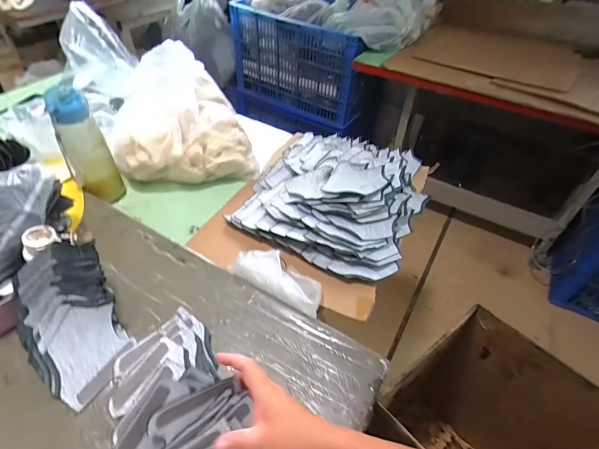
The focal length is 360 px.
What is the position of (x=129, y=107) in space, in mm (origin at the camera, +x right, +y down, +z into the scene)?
(-374, -257, 784)

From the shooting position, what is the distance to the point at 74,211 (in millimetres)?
692

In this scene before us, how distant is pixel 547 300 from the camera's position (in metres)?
1.512

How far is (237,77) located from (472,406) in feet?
5.475

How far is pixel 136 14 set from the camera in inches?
72.26

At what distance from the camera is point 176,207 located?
2.583ft

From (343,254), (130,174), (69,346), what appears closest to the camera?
(69,346)

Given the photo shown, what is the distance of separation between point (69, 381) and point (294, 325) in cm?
30.9

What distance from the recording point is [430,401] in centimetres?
103.0

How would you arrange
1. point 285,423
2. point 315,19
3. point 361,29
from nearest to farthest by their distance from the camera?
point 285,423 → point 361,29 → point 315,19

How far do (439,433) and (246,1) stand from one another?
1777mm

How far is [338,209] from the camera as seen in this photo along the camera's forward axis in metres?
0.685

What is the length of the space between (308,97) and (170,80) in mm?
980

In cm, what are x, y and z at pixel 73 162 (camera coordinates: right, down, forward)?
(-43.3, -11.8, 68.5)

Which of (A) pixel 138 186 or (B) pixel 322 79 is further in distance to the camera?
(B) pixel 322 79

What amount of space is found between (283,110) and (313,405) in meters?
1.572

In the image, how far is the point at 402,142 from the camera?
162.9 cm

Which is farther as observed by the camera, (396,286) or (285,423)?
(396,286)

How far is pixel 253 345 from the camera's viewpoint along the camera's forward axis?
20.44 inches

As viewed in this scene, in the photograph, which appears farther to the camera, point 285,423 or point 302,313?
point 302,313

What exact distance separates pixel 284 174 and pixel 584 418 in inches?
29.07

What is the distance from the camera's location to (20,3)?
1471mm

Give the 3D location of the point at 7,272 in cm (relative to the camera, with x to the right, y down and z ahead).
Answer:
(-41.9, 6.9, 51.3)
